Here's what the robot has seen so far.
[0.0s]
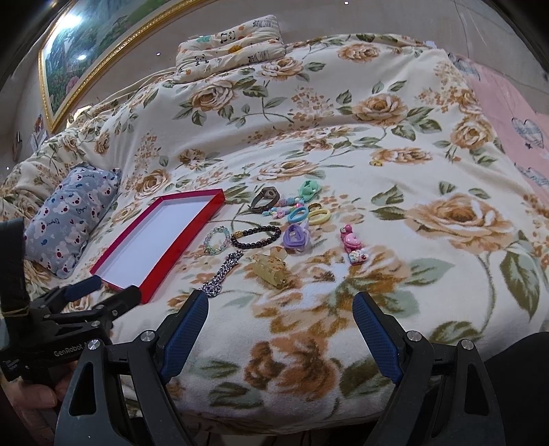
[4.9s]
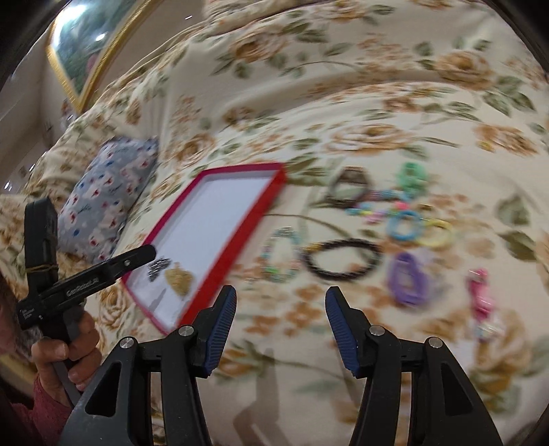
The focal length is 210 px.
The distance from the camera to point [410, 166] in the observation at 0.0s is 0.36 meters.
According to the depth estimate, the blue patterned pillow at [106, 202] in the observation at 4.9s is 0.54 meters from the camera.
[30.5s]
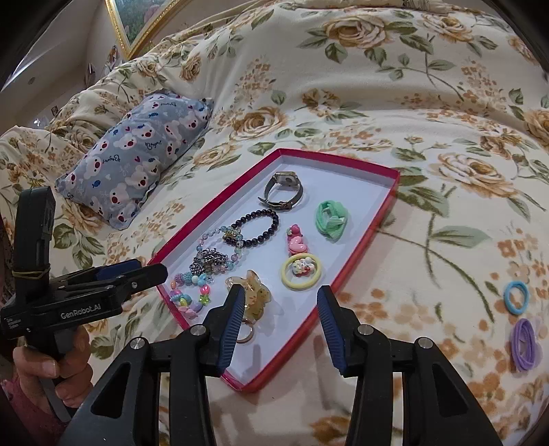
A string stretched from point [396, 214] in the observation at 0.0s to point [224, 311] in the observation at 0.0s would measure 0.25 meters.
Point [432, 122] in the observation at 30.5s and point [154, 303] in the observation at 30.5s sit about 0.61 meters from each other.
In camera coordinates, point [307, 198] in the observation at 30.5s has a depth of 0.28 meters.
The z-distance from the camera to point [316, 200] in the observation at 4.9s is 0.27 meters.
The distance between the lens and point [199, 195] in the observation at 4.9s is 0.41 meters.
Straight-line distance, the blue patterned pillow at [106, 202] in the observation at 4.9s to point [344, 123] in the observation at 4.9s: 0.75 meters.
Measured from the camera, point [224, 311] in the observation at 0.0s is 0.21 meters away.
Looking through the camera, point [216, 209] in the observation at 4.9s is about 0.35 meters away.
